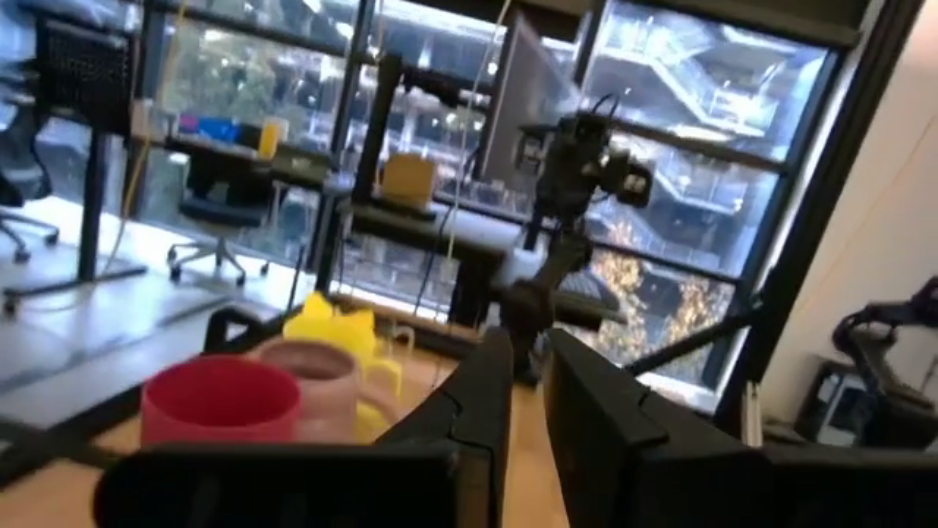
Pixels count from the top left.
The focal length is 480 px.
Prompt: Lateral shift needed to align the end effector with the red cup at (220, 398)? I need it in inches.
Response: To be in line with the red cup at (220, 398), the fingertips should slide 6.5 inches left.

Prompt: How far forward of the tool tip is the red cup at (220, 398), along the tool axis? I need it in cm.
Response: In the pointing direction, the distance still to close between the jaws and the red cup at (220, 398) is 14.5 centimetres.

